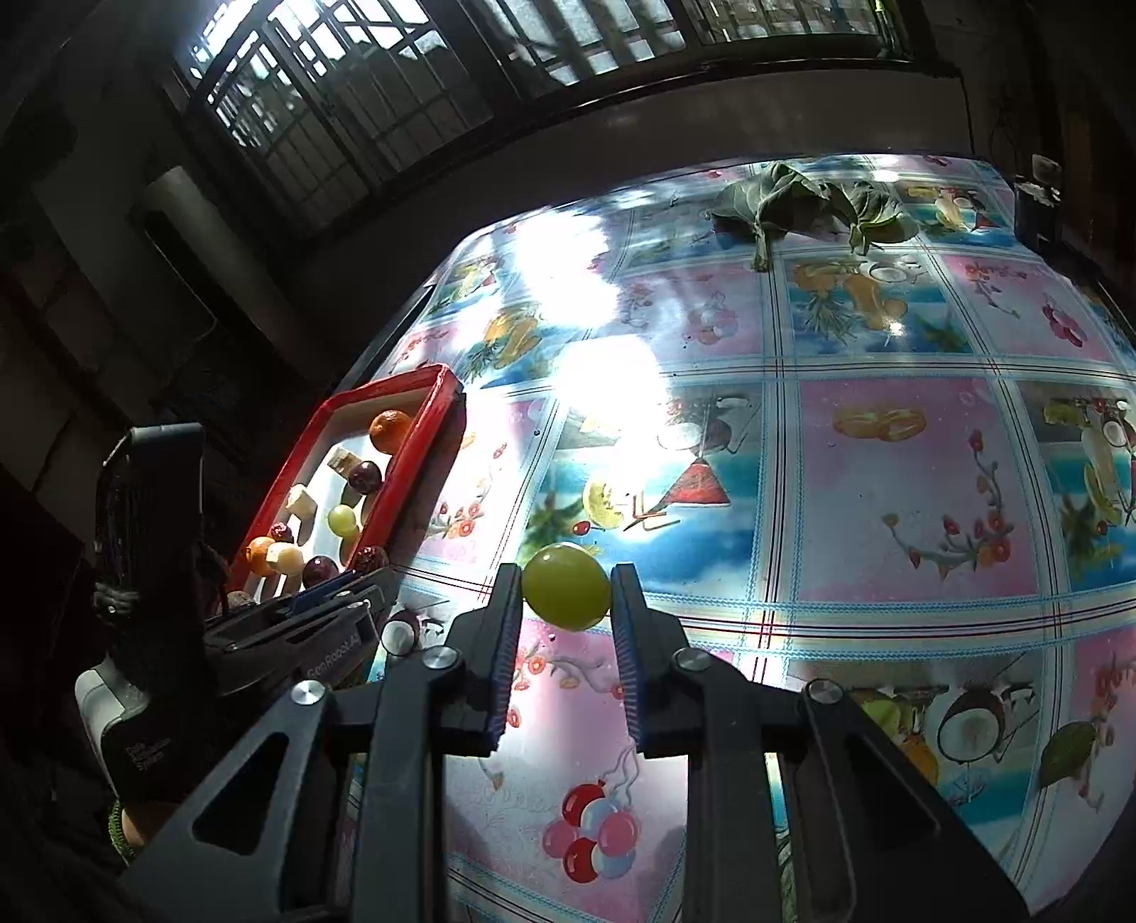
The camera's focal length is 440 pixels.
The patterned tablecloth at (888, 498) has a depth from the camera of 156mm.
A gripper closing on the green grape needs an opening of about 23mm.
